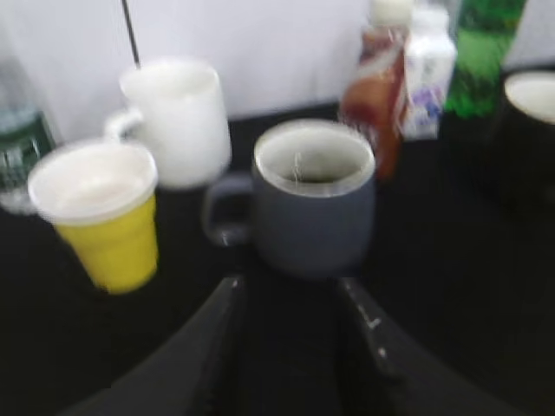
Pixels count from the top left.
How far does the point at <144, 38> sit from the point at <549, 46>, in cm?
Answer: roughly 52.9 cm
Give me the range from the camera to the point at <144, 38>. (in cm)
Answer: Its depth is about 40.1 cm.
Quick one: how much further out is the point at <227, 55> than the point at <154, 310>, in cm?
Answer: The gap is 16.0 cm.
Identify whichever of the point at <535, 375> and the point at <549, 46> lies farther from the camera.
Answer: The point at <549, 46> sits farther back.
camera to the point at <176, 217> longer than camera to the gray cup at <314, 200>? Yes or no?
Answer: yes
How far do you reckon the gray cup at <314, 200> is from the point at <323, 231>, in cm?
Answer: About 2.6 cm apart.
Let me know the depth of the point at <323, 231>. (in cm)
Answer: Around 26.5 cm.
